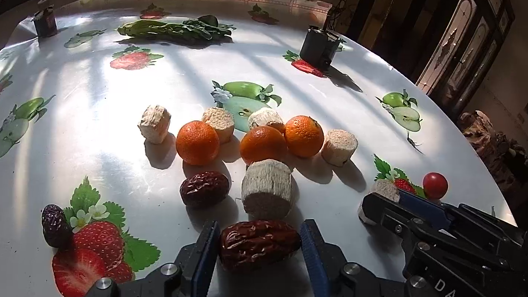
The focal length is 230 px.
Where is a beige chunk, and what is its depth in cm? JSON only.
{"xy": [266, 187], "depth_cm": 12.6}
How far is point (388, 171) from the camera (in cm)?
21.2
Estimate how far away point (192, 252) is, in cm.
8.2
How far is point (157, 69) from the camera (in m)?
0.233
